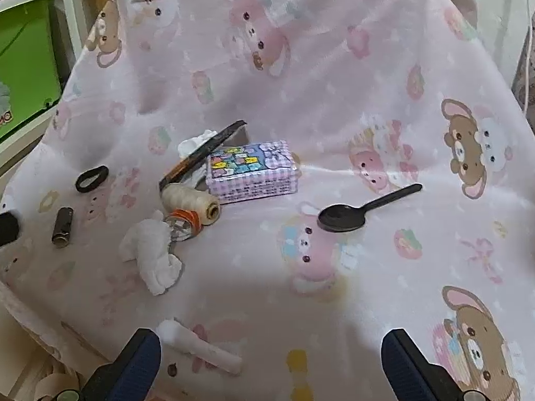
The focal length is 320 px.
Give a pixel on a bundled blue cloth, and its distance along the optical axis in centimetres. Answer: Not in this picture
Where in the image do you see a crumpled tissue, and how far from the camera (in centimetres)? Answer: (154, 253), 20.4 cm
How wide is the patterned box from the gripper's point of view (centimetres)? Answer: 7.3
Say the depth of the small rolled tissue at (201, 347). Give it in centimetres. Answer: 17.0
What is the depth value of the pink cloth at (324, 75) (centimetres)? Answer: 23.5
